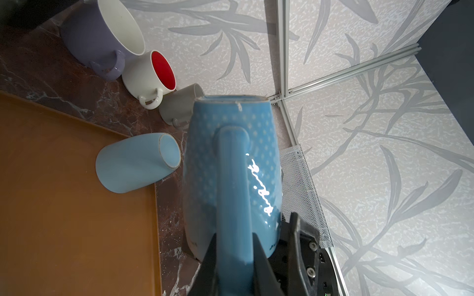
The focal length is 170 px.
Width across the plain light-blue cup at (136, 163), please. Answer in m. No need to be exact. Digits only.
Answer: 0.08
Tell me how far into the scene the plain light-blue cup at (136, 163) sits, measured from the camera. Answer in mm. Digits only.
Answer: 245
